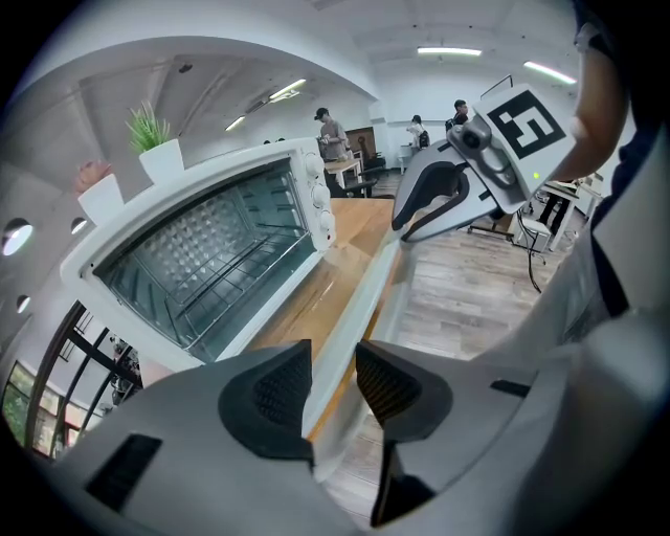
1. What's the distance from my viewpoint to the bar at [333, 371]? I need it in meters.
Roughly 0.094 meters
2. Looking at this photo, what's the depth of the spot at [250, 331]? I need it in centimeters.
Roughly 24.0 centimeters
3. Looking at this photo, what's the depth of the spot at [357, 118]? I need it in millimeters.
Roughly 3394 millimeters
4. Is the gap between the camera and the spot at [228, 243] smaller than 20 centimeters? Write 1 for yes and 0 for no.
0
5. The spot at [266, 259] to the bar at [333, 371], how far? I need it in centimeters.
Roughly 36.4 centimeters
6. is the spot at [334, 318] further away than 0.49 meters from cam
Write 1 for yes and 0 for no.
0
